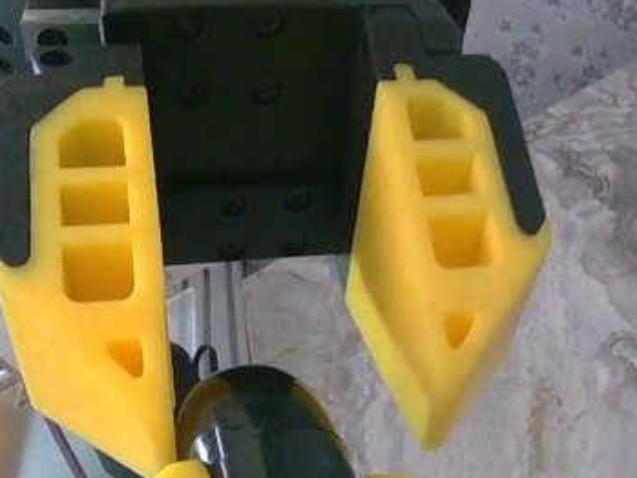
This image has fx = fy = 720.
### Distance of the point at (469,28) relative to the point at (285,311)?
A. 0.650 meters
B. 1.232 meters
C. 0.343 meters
C.

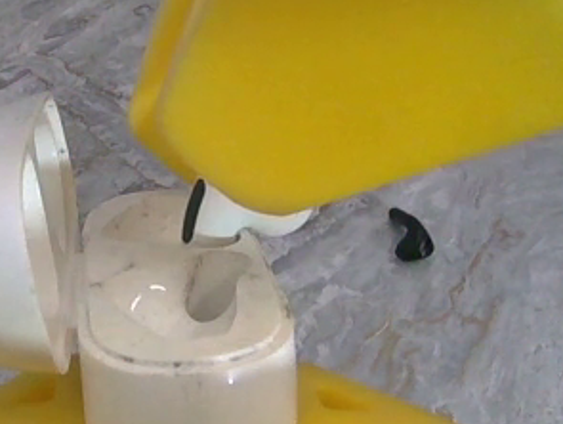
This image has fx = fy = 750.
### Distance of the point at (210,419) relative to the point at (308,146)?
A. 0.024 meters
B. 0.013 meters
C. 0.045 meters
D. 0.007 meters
A.

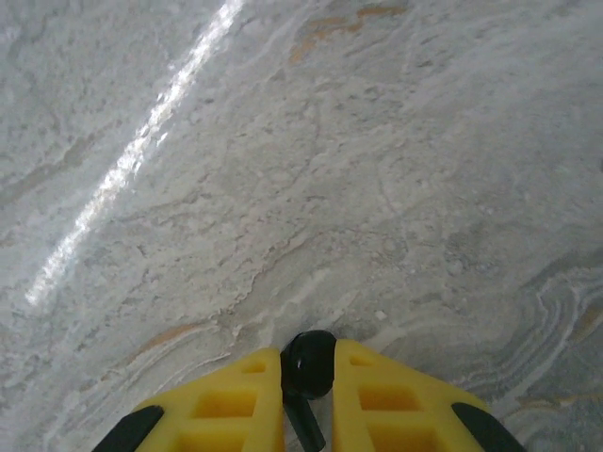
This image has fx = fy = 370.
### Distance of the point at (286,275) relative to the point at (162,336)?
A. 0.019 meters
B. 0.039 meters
B.

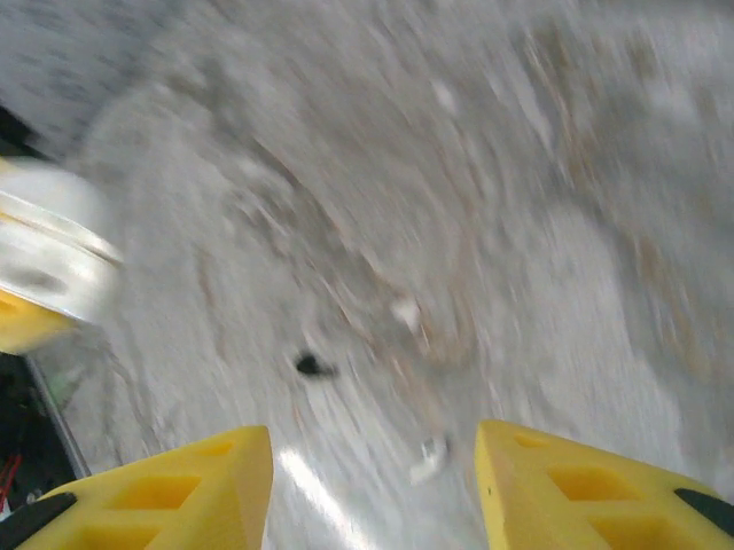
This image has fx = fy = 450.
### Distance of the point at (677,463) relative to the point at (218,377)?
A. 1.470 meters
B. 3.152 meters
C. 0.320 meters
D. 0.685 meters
C.

